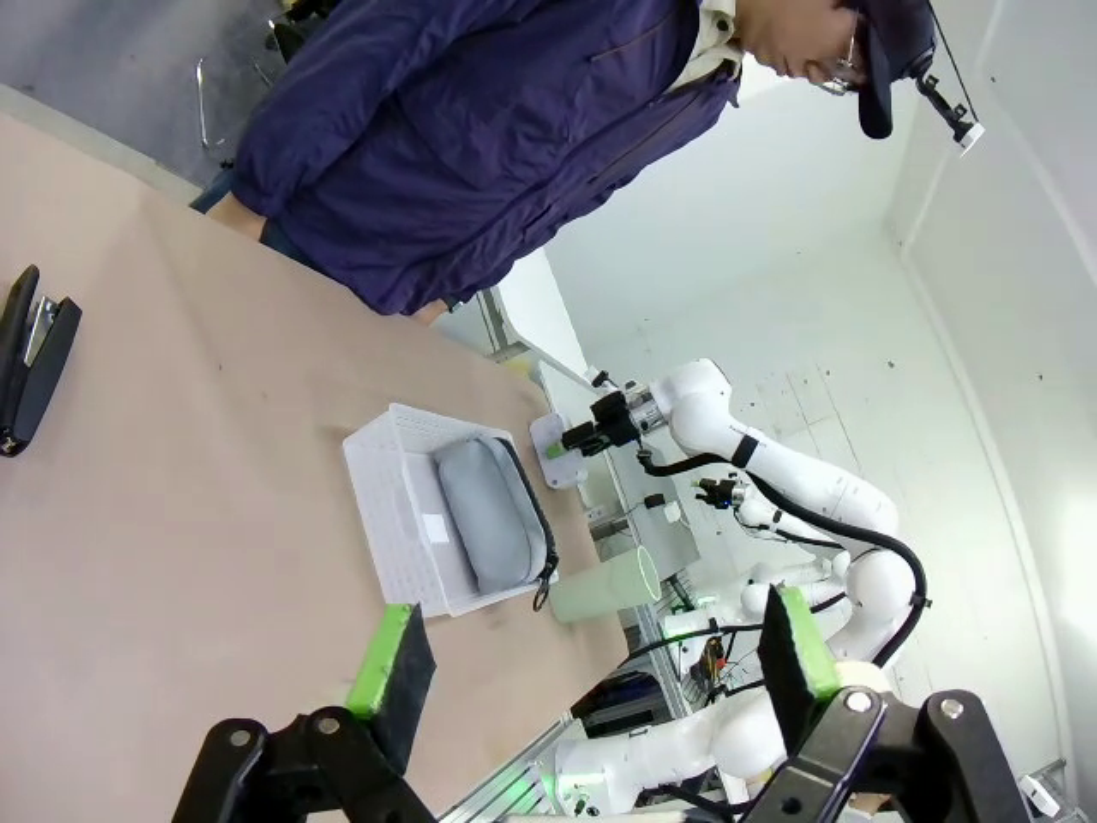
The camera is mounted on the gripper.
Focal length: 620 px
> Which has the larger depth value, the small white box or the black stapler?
My answer is the small white box.
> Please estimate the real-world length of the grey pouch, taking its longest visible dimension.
About 0.18 m.
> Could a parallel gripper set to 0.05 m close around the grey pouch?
no
